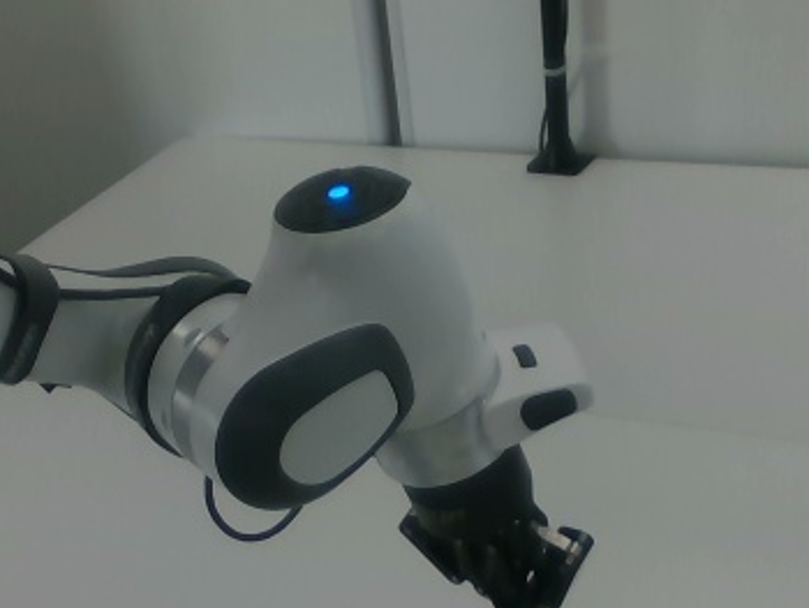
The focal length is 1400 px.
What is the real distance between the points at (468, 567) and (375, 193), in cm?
28.8
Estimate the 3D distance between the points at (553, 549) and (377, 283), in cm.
23.2
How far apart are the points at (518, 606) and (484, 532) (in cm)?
13.6
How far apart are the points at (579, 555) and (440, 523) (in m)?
0.087
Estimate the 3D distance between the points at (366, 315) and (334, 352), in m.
0.027
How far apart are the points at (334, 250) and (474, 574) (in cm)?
28.8
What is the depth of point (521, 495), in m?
0.825
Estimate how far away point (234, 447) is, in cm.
68.4
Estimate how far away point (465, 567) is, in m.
0.893
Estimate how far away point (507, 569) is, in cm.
86.5
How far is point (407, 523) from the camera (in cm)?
90.7
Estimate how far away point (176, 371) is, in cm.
71.3
